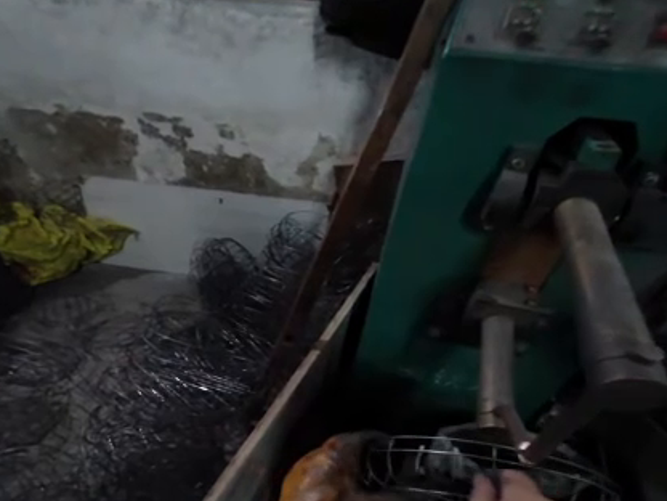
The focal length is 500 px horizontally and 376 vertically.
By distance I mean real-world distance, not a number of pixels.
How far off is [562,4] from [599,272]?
37.0 cm

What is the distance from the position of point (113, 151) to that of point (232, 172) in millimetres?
344

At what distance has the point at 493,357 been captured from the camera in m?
0.60

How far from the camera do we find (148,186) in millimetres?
1562

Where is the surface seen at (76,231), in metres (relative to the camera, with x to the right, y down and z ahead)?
(-0.780, -0.072, 1.498)

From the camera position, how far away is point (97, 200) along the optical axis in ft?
5.20

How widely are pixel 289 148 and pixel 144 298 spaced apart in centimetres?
72.4

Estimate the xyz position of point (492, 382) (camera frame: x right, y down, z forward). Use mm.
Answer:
(180, 201, 558)

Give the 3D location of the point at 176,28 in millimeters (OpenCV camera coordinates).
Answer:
(-357, -640, 1249)

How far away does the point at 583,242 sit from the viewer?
451mm

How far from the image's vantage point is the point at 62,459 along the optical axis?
0.92 m

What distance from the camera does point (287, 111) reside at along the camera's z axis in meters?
1.33

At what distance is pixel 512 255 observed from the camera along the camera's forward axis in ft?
2.28

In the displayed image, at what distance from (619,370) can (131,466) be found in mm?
909

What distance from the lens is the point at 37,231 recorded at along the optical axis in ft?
4.86

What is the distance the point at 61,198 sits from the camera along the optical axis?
1602 mm
